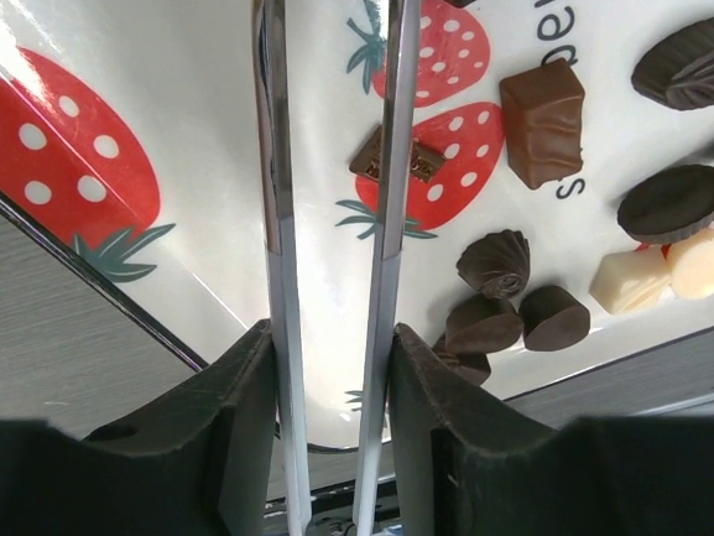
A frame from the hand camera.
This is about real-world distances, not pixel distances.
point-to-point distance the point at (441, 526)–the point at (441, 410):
18 mm
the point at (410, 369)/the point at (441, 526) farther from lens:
The point at (410, 369)
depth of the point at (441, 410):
83 mm
